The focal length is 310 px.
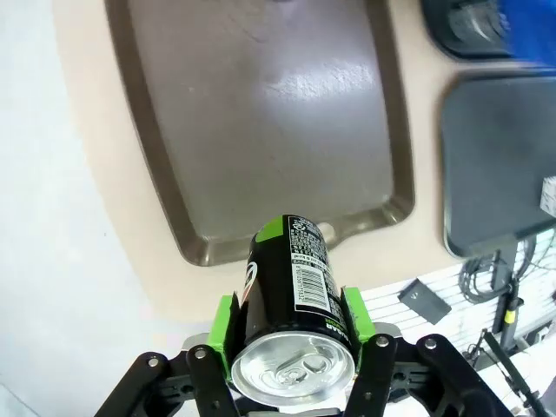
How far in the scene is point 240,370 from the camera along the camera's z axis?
4.30 inches

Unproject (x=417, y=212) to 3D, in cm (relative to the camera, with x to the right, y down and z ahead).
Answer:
(17.5, -1.5, 38.6)

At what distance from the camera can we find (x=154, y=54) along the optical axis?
0.28m

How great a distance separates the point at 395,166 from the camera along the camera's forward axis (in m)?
0.35

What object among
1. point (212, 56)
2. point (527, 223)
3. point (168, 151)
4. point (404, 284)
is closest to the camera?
point (212, 56)

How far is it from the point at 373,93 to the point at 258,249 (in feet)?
0.81

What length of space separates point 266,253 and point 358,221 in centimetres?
24.2

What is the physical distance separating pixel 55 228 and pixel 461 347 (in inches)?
38.60

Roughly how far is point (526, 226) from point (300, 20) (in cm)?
45.6

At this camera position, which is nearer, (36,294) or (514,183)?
(514,183)

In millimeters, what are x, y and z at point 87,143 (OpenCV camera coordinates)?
(-239, -98, 320)

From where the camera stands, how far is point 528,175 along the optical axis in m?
0.37

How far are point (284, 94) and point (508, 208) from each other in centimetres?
36.7

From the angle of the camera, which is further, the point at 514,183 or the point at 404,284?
the point at 404,284

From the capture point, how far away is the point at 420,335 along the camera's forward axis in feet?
2.29

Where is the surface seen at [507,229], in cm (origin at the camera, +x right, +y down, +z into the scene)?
(35.3, 0.9, 40.9)

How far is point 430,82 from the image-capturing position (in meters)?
0.31

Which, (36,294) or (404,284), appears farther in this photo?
(404,284)

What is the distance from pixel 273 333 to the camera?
103 mm

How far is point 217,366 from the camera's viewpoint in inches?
3.64

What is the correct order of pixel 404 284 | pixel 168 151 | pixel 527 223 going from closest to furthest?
1. pixel 168 151
2. pixel 527 223
3. pixel 404 284

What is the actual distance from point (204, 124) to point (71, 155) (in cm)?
18.1

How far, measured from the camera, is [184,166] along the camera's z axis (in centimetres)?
34.1
